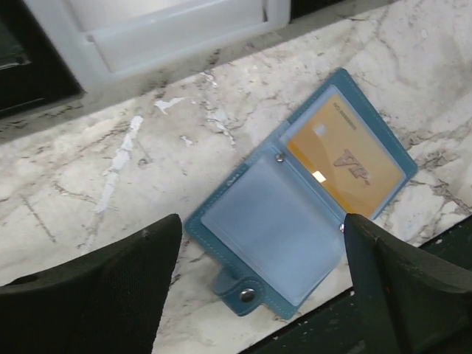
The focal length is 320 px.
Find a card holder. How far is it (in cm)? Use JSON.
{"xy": [330, 167], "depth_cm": 22.8}
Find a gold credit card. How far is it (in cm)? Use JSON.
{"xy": [334, 147], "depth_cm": 22.8}
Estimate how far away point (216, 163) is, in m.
0.211
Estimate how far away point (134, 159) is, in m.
0.195
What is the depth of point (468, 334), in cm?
5.7
